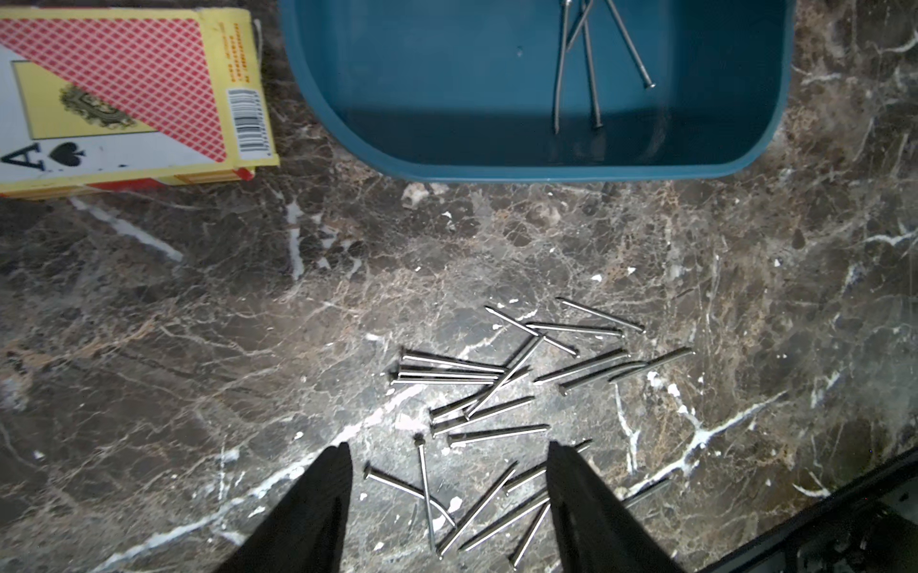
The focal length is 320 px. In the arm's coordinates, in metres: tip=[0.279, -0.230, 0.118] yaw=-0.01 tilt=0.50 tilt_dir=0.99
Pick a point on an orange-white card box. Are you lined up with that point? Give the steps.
Orange-white card box: at (125, 93)
Spot straight below the gripper: (403, 360)
Error right in the image: about -0.118 m
Error up in the image: about 0.123 m
Image right, in the arm's axes = (cos(yaw), sin(yaw)) = (cos(-0.01), sin(-0.01)) = (1.000, -0.010)
Image up, in the arm's axes = (-sin(yaw), cos(yaw)) = (0.010, 1.000)
Move = error right * image right + error up * image up = -0.118 * (1.000, -0.010) + 0.123 * (0.010, 1.000) = (-0.117, 0.124) m
Goal = tip + move = (0.279, -0.230) + (-0.117, 0.124) = (0.162, -0.106) m
Length of the move = sqrt((-0.117)^2 + 0.124^2) = 0.170 m
Lined up (within 0.02 m)? 0.170 >= 0.02, so no
